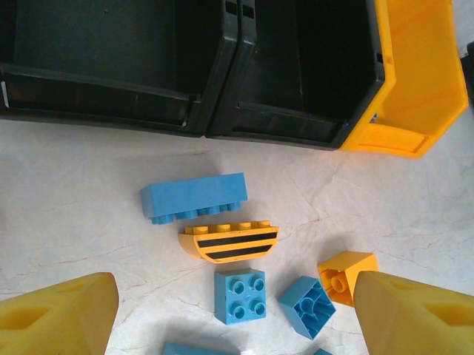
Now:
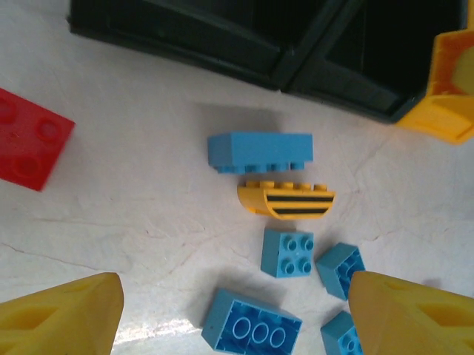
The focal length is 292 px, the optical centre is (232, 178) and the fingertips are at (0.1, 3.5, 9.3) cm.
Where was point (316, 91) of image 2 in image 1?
[240, 131]
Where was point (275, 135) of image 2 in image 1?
[201, 181]
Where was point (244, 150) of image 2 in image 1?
[167, 200]
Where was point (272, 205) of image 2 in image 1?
[206, 251]
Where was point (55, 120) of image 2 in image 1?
out of view
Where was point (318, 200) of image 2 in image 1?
[258, 238]
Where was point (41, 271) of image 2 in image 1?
out of view
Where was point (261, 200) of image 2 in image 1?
[195, 247]
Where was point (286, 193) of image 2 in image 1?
[220, 236]
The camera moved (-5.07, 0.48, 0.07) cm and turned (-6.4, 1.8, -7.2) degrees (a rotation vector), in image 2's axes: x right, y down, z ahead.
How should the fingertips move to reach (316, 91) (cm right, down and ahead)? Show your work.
Match in image 1: (240, 131)
Lens distortion: small
With the camera's turn undone = (240, 131) rotated by (6.4, -1.8, 7.2) degrees = (239, 98)
Parallax in x = 239 - 316 = -77 px
Pixels from centre = 239 - 232 = 7 px
Depth = (focal length * move right - pixels from centre * move ahead) / parallax = (292 * (-5.07) - 7 * 0.07) / (-77) = (-1480.44 - 0.49) / (-77) = -1480.93 / (-77) = 19.2 cm
Right of the camera = (x - centre x) * depth / focal length = (316 - 232) * 19.2 / 292 = 5.5 cm
Down from the camera = (y - centre y) * depth / focal length = (91 - 178) * 19.2 / 292 = -5.7 cm
Offset = (right, down, depth) - fingertips = (5.5, -5.7, 19.2) - (0.1, 3.5, 9.3) = (5.4, -9.2, 9.9) cm
If I closed now, would that point be between the fingertips? no
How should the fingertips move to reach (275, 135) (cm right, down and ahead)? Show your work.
Match in image 1: (201, 181)
Lens distortion: small
With the camera's turn undone = (201, 181) rotated by (6.4, -1.8, 7.2) degrees = (193, 144)
Parallax in x = 193 - 275 = -82 px
Pixels from centre = 193 - 232 = -39 px
Depth = (focal length * move right - pixels from centre * move ahead) / parallax = (292 * (-5.07) - (-39) * 0.07) / (-82) = (-1480.44 - (-2.73)) / (-82) = -1477.71 / (-82) = 18.0 cm
Right of the camera = (x - centre x) * depth / focal length = (275 - 232) * 18.0 / 292 = 2.7 cm
Down from the camera = (y - centre y) * depth / focal length = (135 - 178) * 18.0 / 292 = -2.7 cm
Offset = (right, down, depth) - fingertips = (2.7, -2.7, 18.0) - (0.1, 3.5, 9.3) = (2.6, -6.2, 8.7) cm
If I closed now, would that point be between the fingertips? no
